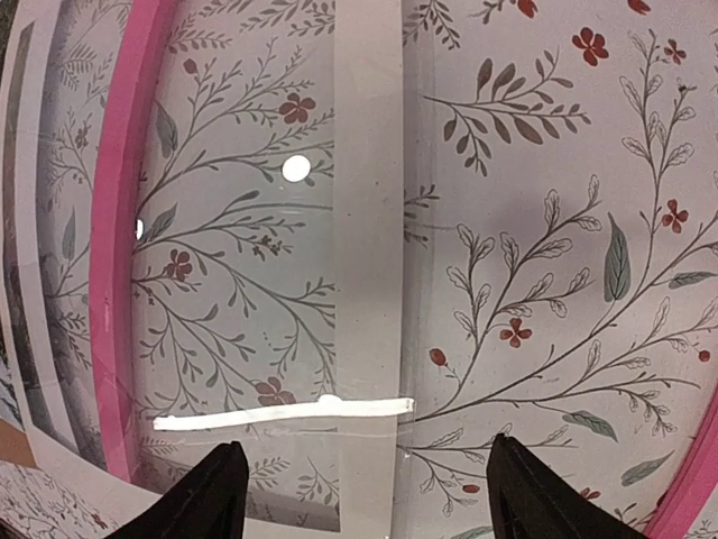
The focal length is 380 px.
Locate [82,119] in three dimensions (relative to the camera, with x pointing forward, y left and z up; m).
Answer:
(0.171, 0.163, 0.086)

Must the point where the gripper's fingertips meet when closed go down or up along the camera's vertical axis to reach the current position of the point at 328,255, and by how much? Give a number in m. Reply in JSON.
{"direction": "up", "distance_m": 0.057}

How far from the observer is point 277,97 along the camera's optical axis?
0.485 ft

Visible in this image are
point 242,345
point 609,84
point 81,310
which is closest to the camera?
point 609,84

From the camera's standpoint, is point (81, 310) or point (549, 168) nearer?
point (549, 168)

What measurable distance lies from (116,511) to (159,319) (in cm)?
15.6

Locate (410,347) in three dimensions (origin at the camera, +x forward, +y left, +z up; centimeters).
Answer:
(15.1, -2.0, -3.2)

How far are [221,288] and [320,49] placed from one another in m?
0.112

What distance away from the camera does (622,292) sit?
0.131 m

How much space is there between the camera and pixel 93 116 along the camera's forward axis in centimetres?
16.9

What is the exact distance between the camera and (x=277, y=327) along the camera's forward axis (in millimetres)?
161

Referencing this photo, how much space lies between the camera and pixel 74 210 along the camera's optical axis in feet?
0.586

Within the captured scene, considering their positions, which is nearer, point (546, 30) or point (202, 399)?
point (546, 30)

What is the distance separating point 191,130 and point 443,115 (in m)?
0.112

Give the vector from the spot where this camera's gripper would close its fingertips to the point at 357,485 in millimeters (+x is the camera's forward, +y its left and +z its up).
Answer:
(70, 3, -52)

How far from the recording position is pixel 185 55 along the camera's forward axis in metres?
0.153

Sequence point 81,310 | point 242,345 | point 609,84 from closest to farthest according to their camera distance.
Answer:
point 609,84, point 242,345, point 81,310

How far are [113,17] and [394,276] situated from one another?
0.722ft

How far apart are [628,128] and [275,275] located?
160mm

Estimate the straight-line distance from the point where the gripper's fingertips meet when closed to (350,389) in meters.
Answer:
0.064

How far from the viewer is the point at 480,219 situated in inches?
5.47

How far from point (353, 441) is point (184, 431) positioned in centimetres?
9.6

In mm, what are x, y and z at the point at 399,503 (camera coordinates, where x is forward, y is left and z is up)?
(162, -19, -115)

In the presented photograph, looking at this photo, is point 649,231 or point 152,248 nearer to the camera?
point 649,231

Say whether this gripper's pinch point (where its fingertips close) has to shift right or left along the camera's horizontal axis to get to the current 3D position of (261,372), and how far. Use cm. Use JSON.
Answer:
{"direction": "left", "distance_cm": 4.6}

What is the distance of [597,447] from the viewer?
0.140 metres

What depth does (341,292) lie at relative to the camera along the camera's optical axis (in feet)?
0.498
